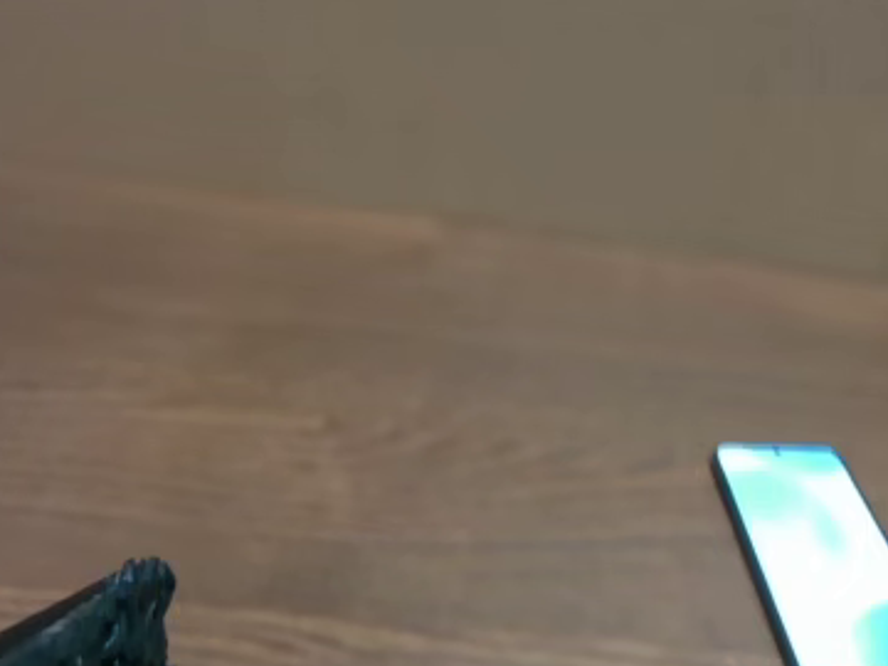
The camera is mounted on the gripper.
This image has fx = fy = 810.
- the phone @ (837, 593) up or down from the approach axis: Down
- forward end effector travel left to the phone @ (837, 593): 209 millimeters
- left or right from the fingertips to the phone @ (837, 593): Right
